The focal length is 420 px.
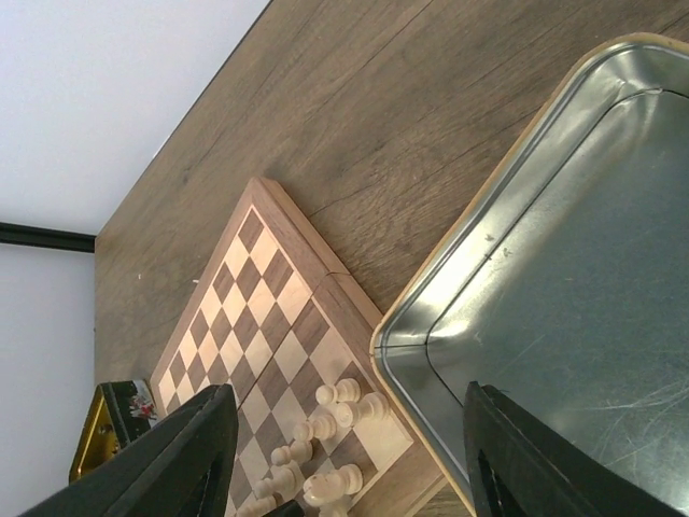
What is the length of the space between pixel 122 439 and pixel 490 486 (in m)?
0.496

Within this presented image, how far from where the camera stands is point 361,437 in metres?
0.259

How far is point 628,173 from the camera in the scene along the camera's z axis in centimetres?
19.5

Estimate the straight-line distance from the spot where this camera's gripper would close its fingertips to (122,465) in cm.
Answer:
4.9

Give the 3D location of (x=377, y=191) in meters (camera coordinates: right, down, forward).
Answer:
(0.026, -0.049, 0.308)

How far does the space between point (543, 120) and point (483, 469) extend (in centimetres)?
14.5

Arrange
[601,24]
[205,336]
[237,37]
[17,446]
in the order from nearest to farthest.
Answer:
[601,24], [205,336], [237,37], [17,446]

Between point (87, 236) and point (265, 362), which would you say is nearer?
point (265, 362)

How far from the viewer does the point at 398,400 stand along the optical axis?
20.7cm

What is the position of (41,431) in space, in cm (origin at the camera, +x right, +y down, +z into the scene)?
(-50.2, 28.9, 69.4)

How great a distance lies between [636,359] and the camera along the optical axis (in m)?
0.184

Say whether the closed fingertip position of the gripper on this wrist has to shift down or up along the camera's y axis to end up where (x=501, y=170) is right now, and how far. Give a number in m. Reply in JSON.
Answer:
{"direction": "up", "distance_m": 0.073}

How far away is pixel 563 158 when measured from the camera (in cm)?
21.0

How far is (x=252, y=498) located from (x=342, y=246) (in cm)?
21.1

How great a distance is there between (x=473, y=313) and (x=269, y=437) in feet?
0.614

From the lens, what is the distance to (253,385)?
0.344m

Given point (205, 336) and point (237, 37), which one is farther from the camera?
point (237, 37)

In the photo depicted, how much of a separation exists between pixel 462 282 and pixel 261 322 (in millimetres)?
179

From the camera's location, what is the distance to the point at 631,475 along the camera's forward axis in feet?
0.595

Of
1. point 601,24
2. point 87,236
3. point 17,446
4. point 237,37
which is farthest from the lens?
point 87,236

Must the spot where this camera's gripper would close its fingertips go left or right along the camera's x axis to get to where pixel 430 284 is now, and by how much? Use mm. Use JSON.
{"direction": "right", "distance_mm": 43}

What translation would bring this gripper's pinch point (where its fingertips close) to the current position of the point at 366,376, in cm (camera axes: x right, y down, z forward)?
(1.3, 3.9, 16.6)

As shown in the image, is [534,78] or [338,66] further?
[338,66]

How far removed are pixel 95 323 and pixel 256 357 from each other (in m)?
0.557

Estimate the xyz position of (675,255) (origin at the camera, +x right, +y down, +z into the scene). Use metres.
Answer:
(0.144, -0.001, 0.179)

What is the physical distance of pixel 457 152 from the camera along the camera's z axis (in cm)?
26.4

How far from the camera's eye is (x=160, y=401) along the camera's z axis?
46.5 cm
